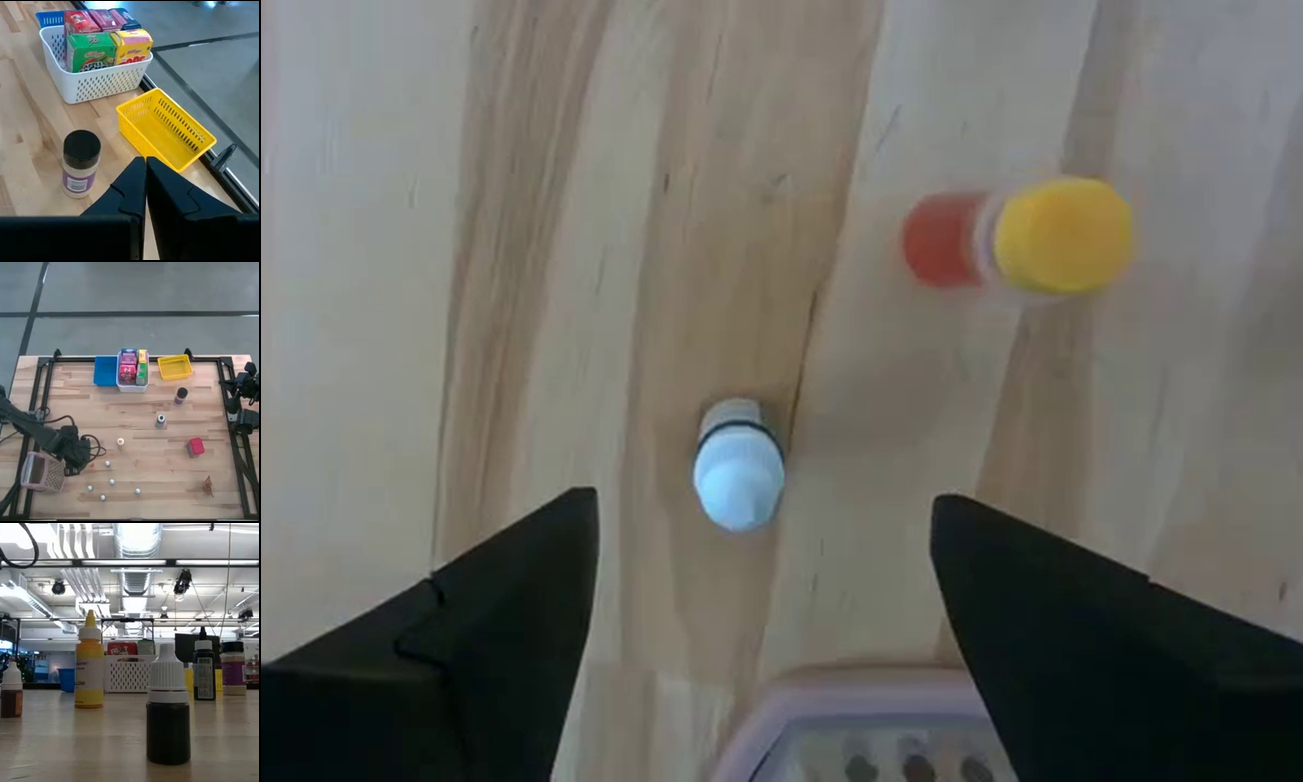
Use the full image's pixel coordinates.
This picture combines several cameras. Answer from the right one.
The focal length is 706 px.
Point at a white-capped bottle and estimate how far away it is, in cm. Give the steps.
Position in the image: (740, 461)
Edge pixels: (693, 464), (782, 464)
Size in pixels = 782 - 693 = 89 px
True size ≈ 1.7 cm
Depth = focal length × true size / size in pixels = 706 × 1.7 / 89 = 13.5 cm
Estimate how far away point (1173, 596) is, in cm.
7.1
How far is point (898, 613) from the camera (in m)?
0.177
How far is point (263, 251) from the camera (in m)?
0.164
